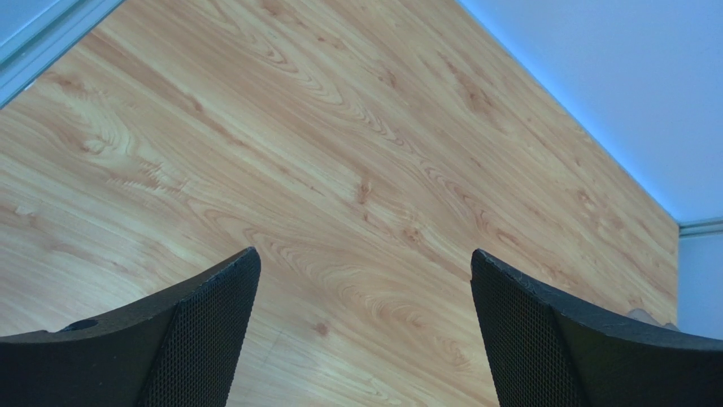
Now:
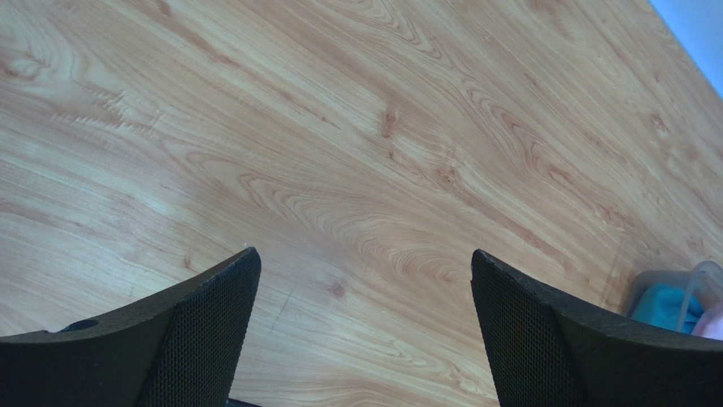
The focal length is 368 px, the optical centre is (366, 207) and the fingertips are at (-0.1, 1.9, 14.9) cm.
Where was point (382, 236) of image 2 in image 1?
[359, 284]
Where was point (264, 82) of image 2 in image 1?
[267, 159]
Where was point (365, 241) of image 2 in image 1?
[345, 287]
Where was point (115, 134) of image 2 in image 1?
[152, 195]
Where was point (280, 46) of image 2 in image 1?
[280, 134]
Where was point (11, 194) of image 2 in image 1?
[67, 237]
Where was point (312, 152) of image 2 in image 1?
[302, 214]
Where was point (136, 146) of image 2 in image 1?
[167, 204]
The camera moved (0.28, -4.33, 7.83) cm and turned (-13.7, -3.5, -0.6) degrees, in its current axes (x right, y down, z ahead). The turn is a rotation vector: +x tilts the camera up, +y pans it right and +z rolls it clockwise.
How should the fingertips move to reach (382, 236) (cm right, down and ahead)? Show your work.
In image 1: (359, 284)
Lens distortion: small
Without the rotation = (359, 284) rotated by (13.7, 3.5, 0.6) degrees = (381, 195)
Parallax in y = 195 - 236 = -41 px
Pixels from centre = 195 - 207 = -12 px
Depth = (focal length * move down - pixels from centre * move ahead) / parallax = (368 * (-4.33) - (-12) * 7.83) / (-41) = (-1593.44 - (-93.96)) / (-41) = -1499.48 / (-41) = 36.6 cm
Right of the camera = (x - centre x) * depth / focal length = (382 - 366) * 36.6 / 368 = 1.6 cm
Down from the camera = (y - centre y) * depth / focal length = (236 - 207) * 36.6 / 368 = 2.9 cm
From the fingertips = (right, down, depth) - fingertips = (1.6, 2.9, 36.6) - (-0.1, 1.9, 14.9) = (1.7, 1.0, 21.7) cm
Between the fingers? no
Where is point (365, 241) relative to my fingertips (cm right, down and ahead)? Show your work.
In image 1: (345, 287)
Lens distortion: small
Without the rotation = (345, 287) rotated by (13.7, 3.5, 0.6) degrees = (367, 198)
Parallax in y = 198 - 241 = -43 px
Pixels from centre = 198 - 207 = -9 px
Depth = (focal length * move down - pixels from centre * move ahead) / parallax = (368 * (-4.33) - (-9) * 7.83) / (-43) = (-1593.44 - (-70.47)) / (-43) = -1522.97 / (-43) = 35.4 cm
Right of the camera = (x - centre x) * depth / focal length = (365 - 366) * 35.4 / 368 = -0.1 cm
Down from the camera = (y - centre y) * depth / focal length = (241 - 207) * 35.4 / 368 = 3.3 cm
From the fingertips = (right, down, depth) - fingertips = (-0.1, 3.3, 35.4) - (-0.1, 1.9, 14.9) = (0.0, 1.4, 20.5) cm
Between the fingers? no
